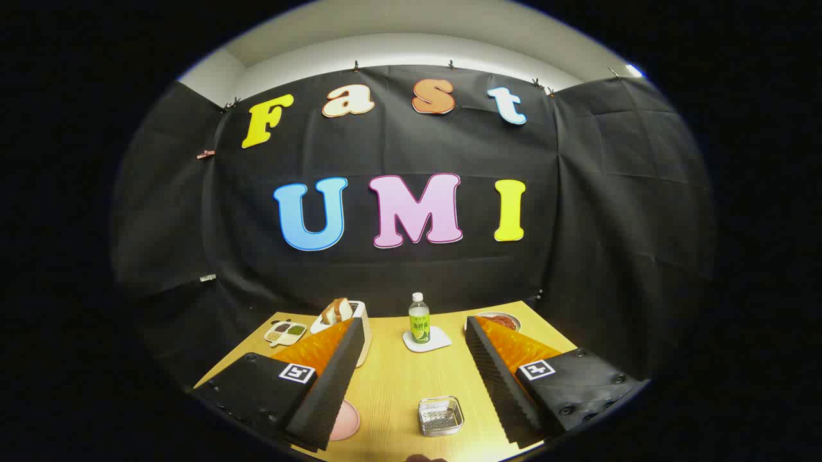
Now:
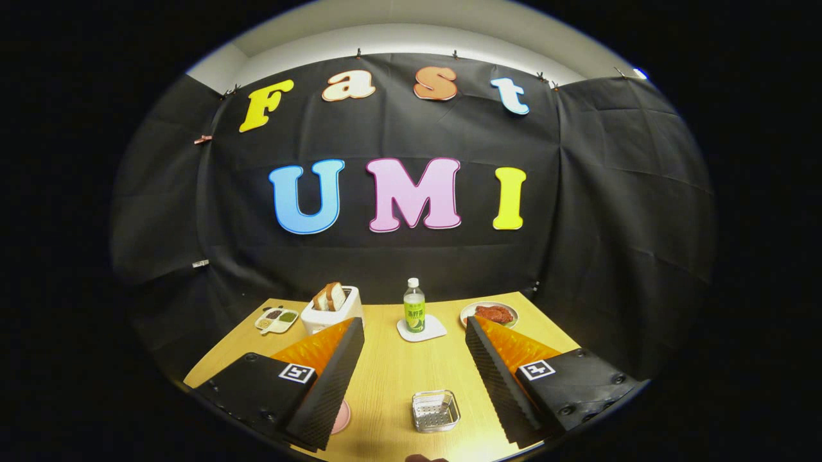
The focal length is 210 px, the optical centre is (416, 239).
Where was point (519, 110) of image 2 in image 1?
[516, 120]
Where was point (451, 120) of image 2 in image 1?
[450, 133]
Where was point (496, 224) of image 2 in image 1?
[497, 236]
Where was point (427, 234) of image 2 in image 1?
[430, 248]
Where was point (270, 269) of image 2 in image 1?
[277, 283]
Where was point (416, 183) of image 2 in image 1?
[418, 199]
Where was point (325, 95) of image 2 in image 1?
[325, 111]
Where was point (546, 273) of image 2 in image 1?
[549, 282]
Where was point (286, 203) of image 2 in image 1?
[292, 220]
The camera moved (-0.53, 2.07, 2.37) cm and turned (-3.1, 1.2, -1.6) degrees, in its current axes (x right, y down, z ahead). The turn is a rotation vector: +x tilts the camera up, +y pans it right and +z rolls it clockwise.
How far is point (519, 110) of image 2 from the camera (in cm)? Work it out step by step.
Match in image 1: (516, 120)
Lens distortion: too large to triangulate
Depth by eye: about 76.5 cm
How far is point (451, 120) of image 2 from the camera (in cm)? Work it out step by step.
Match in image 1: (450, 133)
Lens distortion: too large to triangulate
Depth by eye: about 74.0 cm
